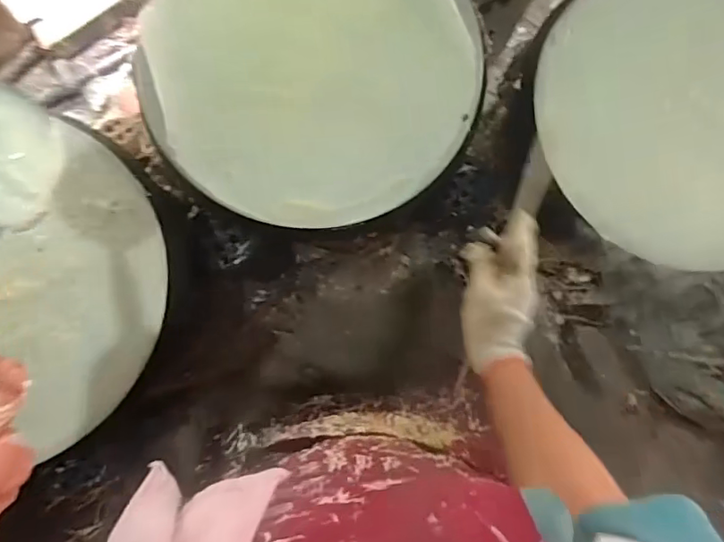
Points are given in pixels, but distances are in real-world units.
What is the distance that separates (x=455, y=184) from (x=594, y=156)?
28.0 cm

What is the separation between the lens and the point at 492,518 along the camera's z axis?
0.305 m

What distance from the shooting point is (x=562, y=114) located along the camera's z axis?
0.607m

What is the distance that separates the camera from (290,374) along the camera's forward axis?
55.13 inches

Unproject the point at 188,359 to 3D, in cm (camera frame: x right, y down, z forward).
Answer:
(-27.8, 14.2, 90.6)

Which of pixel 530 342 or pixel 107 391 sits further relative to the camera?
pixel 530 342

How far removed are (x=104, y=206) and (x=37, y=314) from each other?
14.2cm

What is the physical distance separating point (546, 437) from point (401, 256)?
94.3 centimetres

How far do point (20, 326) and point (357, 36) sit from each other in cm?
50.2

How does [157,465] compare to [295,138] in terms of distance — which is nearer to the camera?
[157,465]

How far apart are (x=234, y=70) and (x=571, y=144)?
0.399 metres

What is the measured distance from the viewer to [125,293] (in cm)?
60.9

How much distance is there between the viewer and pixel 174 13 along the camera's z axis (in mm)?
600

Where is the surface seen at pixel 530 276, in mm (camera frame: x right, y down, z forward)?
(185, 6, 580)

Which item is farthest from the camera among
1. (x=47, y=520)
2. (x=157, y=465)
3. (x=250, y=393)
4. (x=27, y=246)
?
(x=250, y=393)

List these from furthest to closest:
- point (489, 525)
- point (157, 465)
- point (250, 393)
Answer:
point (250, 393) > point (157, 465) > point (489, 525)

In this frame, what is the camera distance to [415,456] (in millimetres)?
503

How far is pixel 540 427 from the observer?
19.07 inches

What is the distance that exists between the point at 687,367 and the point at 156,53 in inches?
38.21

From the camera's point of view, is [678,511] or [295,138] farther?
[295,138]

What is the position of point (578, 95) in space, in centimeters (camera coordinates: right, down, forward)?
(25.1, -20.4, 60.1)

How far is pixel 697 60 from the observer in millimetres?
610

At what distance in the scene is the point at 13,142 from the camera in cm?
36.9
